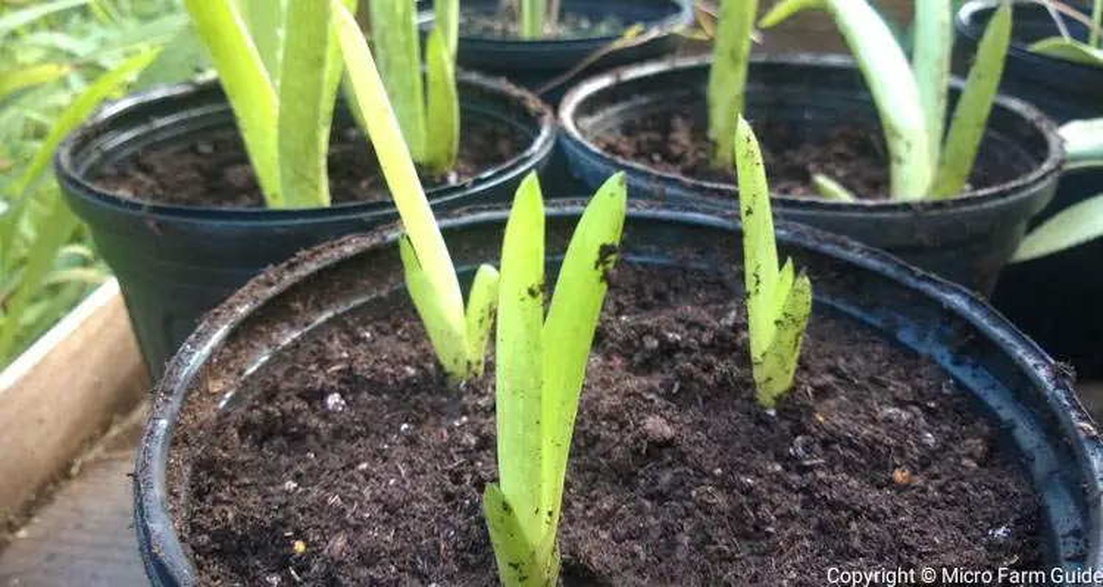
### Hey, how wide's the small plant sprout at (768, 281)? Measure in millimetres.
about 17 millimetres

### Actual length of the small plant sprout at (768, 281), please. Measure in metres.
about 0.078 metres

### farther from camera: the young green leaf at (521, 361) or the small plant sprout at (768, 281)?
the small plant sprout

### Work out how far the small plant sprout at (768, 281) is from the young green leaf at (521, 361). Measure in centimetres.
about 9.3 centimetres

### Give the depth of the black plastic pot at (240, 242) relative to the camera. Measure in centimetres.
about 46.2 centimetres

